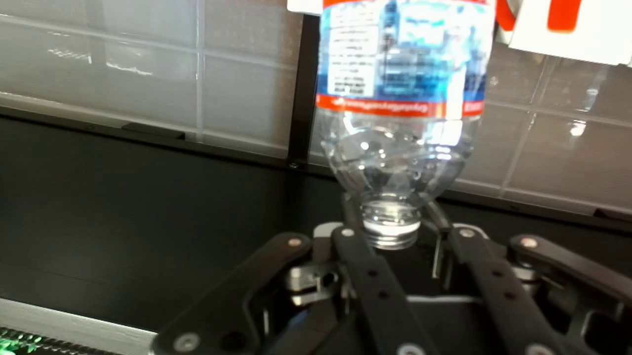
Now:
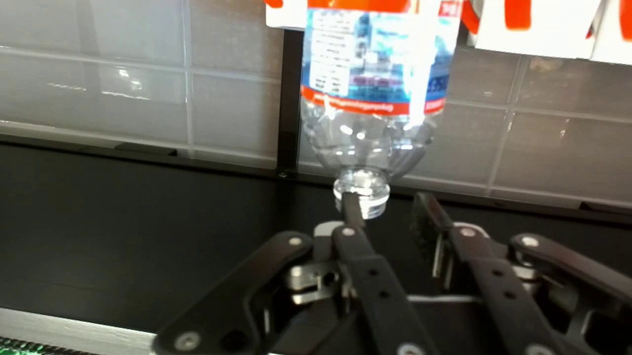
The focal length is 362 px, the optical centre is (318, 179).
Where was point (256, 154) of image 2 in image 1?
[267, 141]
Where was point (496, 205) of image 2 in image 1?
[510, 208]
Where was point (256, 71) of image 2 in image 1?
[272, 57]
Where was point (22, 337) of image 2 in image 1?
[27, 329]
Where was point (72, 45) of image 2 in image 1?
[79, 18]
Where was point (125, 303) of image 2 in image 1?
[135, 300]
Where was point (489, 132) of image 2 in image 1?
[507, 133]
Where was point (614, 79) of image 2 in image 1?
out of view
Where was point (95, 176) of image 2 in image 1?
[101, 158]
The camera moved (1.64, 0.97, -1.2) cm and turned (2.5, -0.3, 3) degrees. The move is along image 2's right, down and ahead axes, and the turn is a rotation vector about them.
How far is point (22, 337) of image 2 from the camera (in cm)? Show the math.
Match in image 1: (27, 329)
Lens distortion: small
Corrected for the turn = (27, 329) rotated by (-2.5, 0.3, -3) degrees = (33, 363)
Disparity in y = 363 - 337 = 26 px
Pixels from centre = 363 - 179 = 184 px
Depth = (focal length · move down - pixels from centre · move ahead) / disparity = (362 · 0.97 - 184 · (-1.2)) / 26 = (351.14 - (-220.8)) / 26 = 571.94 / 26 = 22.0 cm
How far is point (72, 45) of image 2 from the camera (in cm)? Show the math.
Match in image 1: (79, 18)
Lens distortion: small
Corrected for the turn = (79, 18) rotated by (-2.5, 0.3, -3) degrees = (78, 49)
Disparity in x = 78 - 72 = 6 px, too small to triangulate
Depth by eye ≈ 46.5 cm
